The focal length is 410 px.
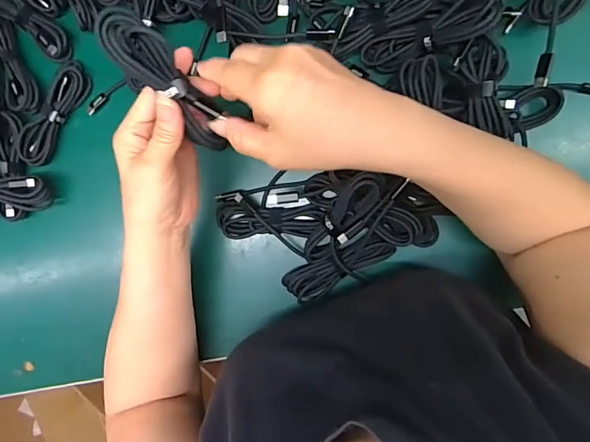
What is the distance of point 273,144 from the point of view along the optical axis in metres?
0.256

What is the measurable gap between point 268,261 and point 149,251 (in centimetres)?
13.1

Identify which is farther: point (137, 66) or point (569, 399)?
point (137, 66)

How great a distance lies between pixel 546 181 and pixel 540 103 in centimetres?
12.8

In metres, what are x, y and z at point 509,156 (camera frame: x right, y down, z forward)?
(0.147, -0.044, 0.292)

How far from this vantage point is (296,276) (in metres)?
0.401

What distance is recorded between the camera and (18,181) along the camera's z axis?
40.5 centimetres

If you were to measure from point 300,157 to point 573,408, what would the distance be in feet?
0.614

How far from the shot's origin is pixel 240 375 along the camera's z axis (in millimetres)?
316

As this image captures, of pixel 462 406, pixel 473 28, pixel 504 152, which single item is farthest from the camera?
pixel 473 28

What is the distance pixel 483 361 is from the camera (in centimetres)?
24.2

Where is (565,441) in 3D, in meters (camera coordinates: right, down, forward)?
(0.121, 0.099, 0.192)

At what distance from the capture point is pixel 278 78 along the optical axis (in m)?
0.231

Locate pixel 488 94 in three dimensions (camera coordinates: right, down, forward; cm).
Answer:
(16.0, -10.6, 35.2)

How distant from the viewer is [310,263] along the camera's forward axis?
398mm

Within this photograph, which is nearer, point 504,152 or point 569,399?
point 569,399

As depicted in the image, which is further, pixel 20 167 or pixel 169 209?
pixel 20 167

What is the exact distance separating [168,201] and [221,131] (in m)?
0.070

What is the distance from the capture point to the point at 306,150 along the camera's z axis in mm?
248

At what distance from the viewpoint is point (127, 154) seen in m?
0.290

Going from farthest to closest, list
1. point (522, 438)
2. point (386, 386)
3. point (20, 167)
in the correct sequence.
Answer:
point (20, 167) > point (386, 386) > point (522, 438)

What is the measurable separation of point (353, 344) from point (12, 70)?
1.413ft

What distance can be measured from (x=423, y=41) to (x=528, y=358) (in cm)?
25.0
